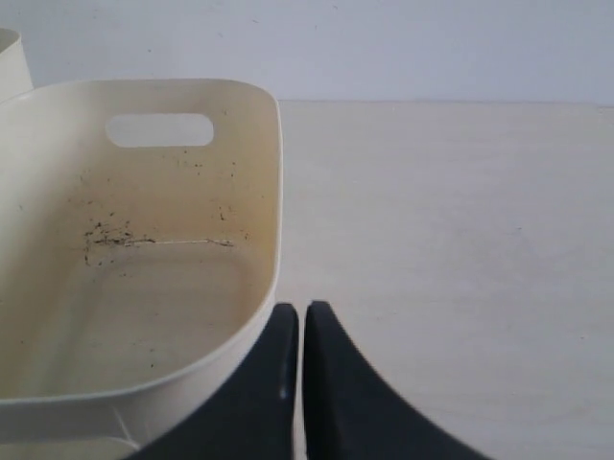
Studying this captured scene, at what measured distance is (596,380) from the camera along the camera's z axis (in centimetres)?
30.1

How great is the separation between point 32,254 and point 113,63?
0.399 m

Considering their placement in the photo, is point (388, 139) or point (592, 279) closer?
point (592, 279)

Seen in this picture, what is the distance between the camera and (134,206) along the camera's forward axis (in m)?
0.383

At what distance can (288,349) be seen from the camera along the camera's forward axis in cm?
9.1

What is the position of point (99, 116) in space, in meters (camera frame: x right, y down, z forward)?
(-0.148, -0.067, 0.341)

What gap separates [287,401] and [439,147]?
51.6 cm

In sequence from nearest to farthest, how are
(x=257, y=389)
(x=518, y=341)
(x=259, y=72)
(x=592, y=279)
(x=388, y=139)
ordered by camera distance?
(x=257, y=389), (x=518, y=341), (x=592, y=279), (x=388, y=139), (x=259, y=72)

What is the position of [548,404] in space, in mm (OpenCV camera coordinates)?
(147, 118, 288)

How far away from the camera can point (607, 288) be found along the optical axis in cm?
36.7

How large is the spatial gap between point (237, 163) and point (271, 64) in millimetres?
318

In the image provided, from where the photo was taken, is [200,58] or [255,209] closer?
[255,209]

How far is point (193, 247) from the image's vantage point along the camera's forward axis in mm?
397

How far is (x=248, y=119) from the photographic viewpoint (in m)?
0.330

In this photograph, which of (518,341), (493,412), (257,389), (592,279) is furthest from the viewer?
(592,279)

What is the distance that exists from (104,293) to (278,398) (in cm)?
31.8

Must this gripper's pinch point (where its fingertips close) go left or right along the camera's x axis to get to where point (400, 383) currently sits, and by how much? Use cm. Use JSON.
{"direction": "right", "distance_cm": 6.1}

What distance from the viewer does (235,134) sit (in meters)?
0.346

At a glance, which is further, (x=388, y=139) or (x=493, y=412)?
(x=388, y=139)

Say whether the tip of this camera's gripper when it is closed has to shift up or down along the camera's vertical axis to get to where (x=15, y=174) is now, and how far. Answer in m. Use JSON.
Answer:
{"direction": "up", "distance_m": 0.055}

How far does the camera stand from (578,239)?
0.415m

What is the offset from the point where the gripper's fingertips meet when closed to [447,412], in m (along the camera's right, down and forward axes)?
(0.085, 0.089, 0.165)

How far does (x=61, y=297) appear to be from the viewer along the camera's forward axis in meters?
0.347

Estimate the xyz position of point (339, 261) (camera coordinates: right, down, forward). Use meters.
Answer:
(0.028, 0.042, 0.393)

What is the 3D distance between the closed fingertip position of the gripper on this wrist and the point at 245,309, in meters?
0.227

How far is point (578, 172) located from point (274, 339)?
0.511 meters

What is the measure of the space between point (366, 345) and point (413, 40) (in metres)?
0.431
